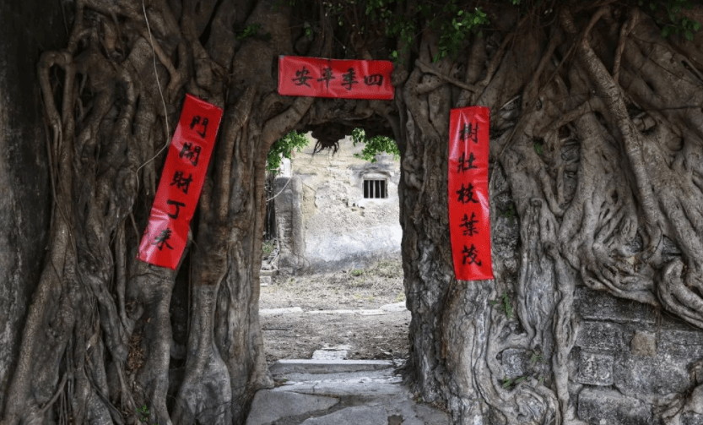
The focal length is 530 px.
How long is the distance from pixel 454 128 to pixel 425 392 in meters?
2.24

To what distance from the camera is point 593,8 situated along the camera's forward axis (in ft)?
13.5

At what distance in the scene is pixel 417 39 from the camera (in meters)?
4.58

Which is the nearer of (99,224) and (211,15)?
(99,224)

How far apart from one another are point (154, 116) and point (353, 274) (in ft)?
29.8

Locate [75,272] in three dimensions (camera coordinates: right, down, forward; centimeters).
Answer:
(-192, 42, 368)

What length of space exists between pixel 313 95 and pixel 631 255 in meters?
2.88

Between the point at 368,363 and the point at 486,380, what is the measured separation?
5.16 ft

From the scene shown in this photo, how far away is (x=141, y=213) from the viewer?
4.19 metres

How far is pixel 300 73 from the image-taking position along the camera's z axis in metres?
4.55

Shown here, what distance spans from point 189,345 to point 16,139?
1.96 m

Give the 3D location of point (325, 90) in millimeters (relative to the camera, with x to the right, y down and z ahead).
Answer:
(-228, -1058, 4605)

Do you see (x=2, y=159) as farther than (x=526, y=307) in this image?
No

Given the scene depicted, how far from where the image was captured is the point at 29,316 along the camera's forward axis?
3439 mm

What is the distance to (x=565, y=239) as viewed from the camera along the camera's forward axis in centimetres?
423

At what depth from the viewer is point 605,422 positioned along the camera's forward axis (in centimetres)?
420

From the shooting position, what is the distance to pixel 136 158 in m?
4.01

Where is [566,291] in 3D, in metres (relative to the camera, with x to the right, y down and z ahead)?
(1.72, 0.63, 4.23)

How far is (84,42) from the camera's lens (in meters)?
3.97

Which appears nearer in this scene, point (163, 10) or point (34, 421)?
point (34, 421)

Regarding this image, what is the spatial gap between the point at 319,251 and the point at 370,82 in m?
8.84
